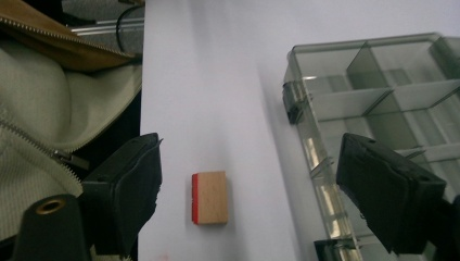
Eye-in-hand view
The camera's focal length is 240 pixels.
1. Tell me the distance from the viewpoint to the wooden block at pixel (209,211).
About 16.0cm.
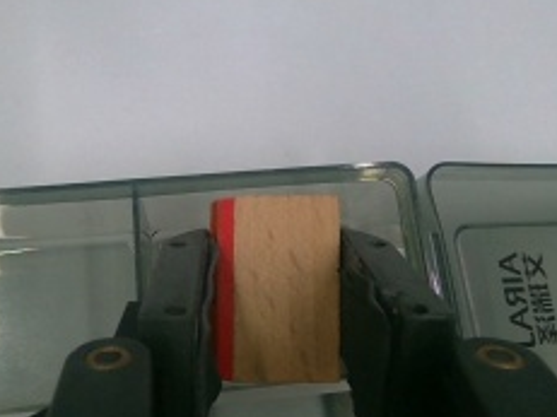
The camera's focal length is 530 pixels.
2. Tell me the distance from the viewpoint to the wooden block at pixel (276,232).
About 8.6cm.
